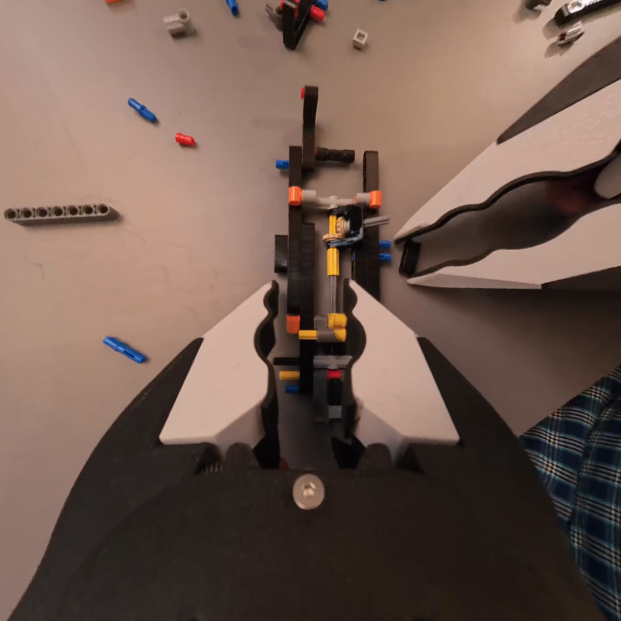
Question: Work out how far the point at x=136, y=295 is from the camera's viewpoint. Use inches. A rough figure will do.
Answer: 6 inches.

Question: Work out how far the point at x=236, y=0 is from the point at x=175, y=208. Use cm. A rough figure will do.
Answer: 14 centimeters.

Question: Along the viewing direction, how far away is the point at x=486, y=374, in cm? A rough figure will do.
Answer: 17 centimeters.

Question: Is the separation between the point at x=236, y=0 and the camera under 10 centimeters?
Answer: No.

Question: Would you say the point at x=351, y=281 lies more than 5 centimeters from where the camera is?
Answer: Yes.

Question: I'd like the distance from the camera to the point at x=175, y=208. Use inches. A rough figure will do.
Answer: 6 inches.

